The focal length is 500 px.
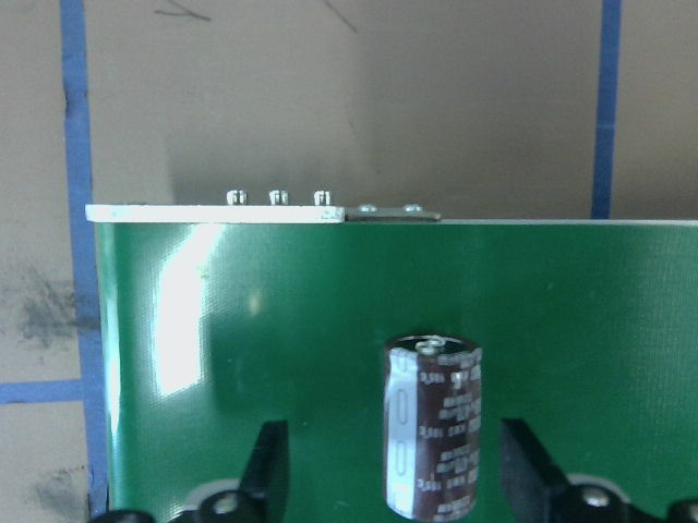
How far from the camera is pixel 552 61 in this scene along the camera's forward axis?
23.8 centimetres

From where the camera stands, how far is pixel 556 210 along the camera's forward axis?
0.807 ft

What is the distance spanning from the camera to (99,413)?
0.234m

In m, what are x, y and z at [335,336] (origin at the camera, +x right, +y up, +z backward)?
(-0.006, -0.025, -0.170)

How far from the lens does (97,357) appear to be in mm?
231

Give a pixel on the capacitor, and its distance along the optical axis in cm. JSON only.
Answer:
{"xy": [433, 426], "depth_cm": 15.4}

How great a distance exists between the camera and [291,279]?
16.6 cm

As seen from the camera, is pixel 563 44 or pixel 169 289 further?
pixel 563 44

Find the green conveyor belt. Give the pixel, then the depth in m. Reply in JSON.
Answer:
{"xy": [273, 326], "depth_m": 0.167}

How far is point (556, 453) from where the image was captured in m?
0.141

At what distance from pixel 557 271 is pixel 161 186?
16.9 centimetres

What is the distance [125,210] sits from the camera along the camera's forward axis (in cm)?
15.6

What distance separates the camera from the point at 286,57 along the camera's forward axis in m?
0.225

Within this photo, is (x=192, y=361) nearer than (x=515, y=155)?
Yes

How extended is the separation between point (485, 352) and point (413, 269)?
39mm

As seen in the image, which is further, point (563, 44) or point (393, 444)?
point (563, 44)

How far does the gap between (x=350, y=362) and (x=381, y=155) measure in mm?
106

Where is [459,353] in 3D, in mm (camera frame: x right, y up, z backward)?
(32, -28, -154)

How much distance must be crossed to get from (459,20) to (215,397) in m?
0.194
